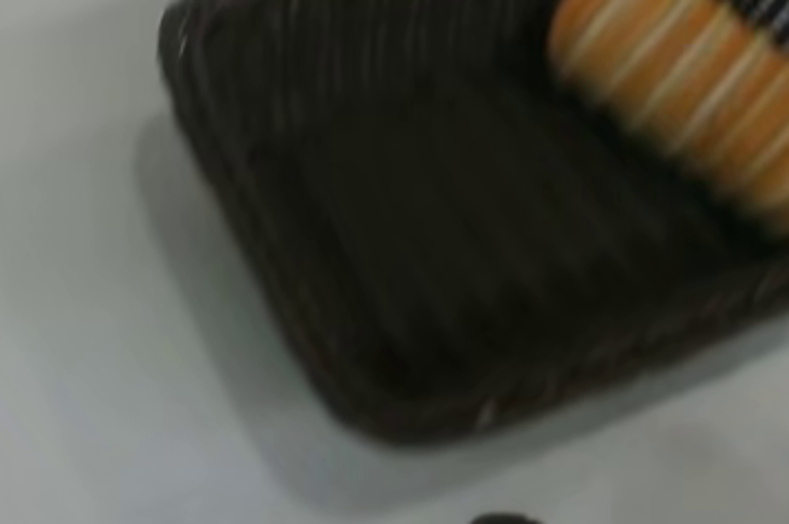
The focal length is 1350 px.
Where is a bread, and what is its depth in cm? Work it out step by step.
Location: (697, 82)
Edges: (665, 152), (760, 31)
Size in the image = √((760 − 665)² + (152 − 31)²) = 154 px
Real size ≈ 6.2 cm
Distance from the camera = focal length × real size ÷ size in the image = 1350 × 6.2 ÷ 154 = 54.4 cm
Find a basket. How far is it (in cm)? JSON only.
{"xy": [472, 258], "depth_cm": 56.4}
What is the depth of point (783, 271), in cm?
47.1
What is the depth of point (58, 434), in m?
0.532
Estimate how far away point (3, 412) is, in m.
0.534
